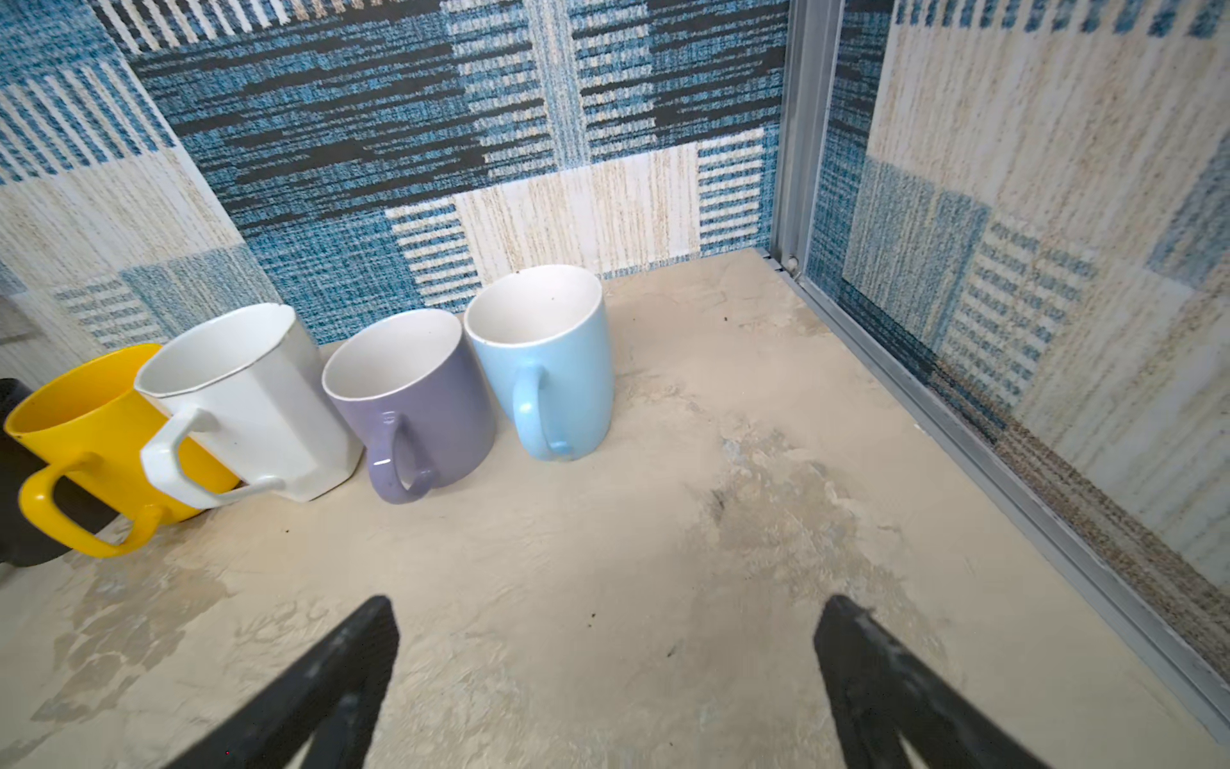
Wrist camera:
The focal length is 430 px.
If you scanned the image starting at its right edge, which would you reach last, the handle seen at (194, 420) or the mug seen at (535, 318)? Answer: the handle
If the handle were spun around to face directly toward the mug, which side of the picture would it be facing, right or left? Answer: right
